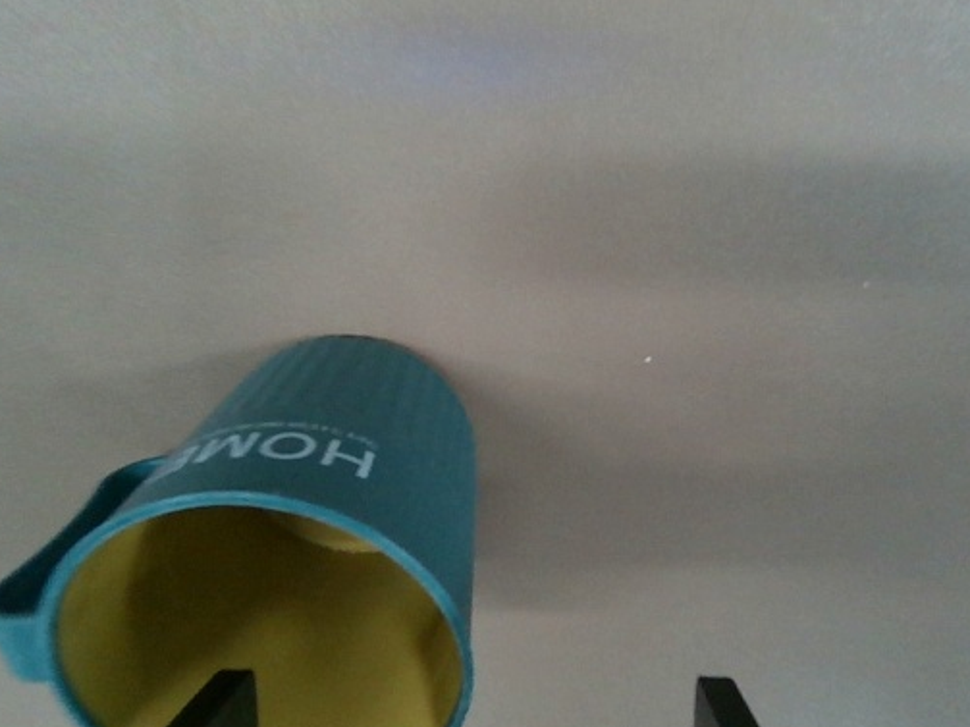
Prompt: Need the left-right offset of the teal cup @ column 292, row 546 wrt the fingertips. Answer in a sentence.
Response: Measured sideways from the fingers, the position of the teal cup is 6.5 cm to the left.

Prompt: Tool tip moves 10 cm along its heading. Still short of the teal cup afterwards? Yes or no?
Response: No

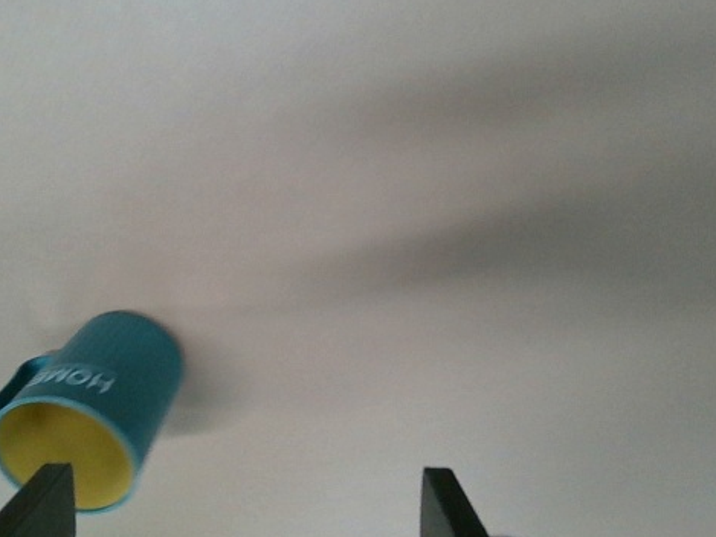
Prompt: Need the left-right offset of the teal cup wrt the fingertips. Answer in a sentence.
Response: Measured sideways from the fingers, the position of the teal cup is 8.8 cm to the left.

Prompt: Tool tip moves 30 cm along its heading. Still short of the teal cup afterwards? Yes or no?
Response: No

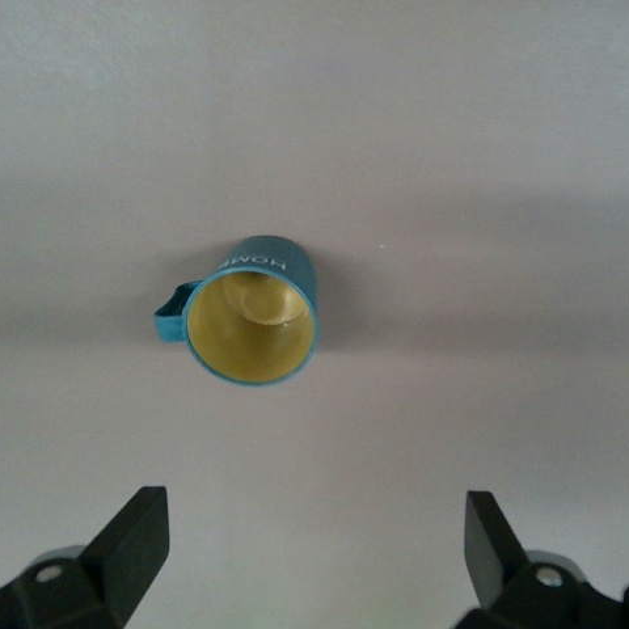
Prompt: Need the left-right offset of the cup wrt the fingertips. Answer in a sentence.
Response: Measured sideways from the fingers, the position of the cup is 7.3 cm to the left.

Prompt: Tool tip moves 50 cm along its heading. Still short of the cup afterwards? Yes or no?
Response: No

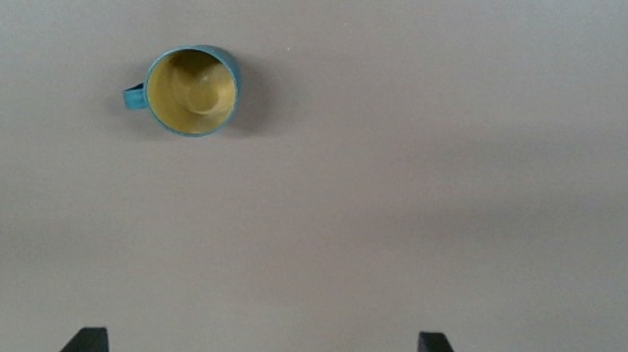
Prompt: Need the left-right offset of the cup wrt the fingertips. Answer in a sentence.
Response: Measured sideways from the fingers, the position of the cup is 10.2 cm to the left.

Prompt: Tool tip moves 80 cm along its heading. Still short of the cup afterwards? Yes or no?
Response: No

